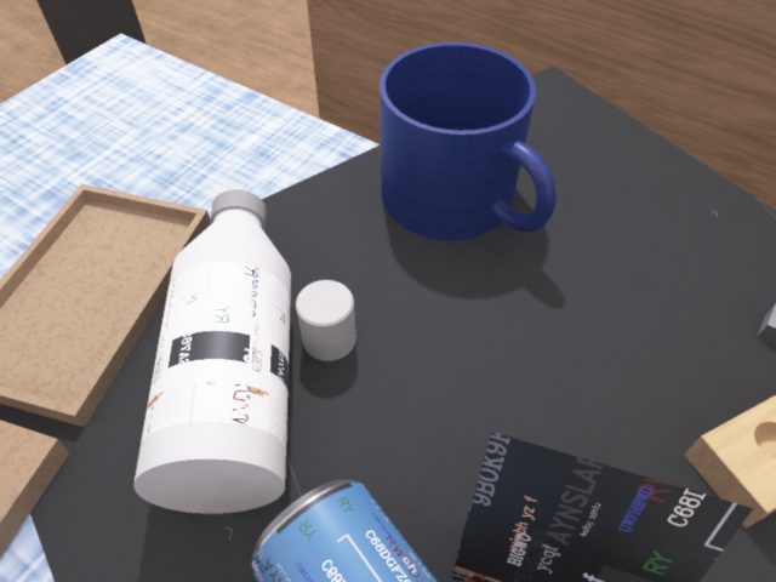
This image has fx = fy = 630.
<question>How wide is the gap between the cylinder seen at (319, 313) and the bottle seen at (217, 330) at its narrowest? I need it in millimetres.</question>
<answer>4 mm</answer>
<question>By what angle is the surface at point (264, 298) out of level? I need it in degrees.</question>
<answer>46 degrees</answer>
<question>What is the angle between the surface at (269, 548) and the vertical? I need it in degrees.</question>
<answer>49 degrees</answer>
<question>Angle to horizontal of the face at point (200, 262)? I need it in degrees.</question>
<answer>16 degrees</answer>
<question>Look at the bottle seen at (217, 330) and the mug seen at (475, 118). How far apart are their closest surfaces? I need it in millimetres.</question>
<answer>73 mm</answer>
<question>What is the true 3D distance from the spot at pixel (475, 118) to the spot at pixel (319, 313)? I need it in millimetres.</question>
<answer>180 mm</answer>
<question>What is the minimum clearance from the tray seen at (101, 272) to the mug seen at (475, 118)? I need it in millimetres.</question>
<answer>108 mm</answer>
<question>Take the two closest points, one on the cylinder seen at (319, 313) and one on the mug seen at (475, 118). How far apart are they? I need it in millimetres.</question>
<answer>76 mm</answer>
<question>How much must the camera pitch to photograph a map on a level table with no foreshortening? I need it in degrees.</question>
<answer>38 degrees</answer>
